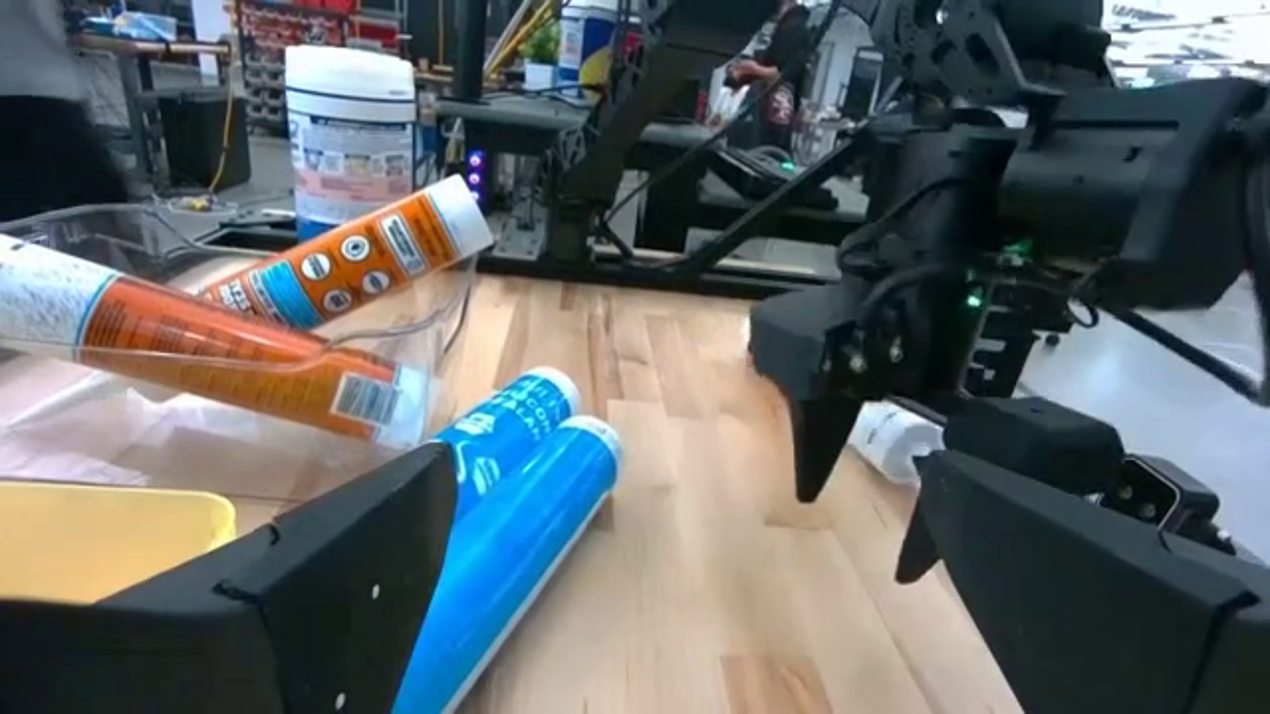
What's the minimum gripper opening that fits around the orange label @ (324, 387)? Answer in a sentence.
Answer:
I'd estimate 1.7 inches.
Range to the orange-and-white caulk tube @ (86, 316)? Tell me briefly.
Answer:
Maybe 11.4 inches.
Estimate how far from the lens the orange label @ (324, 387) is. Answer in a sentence.
Answer:
Its depth is about 12.6 inches.
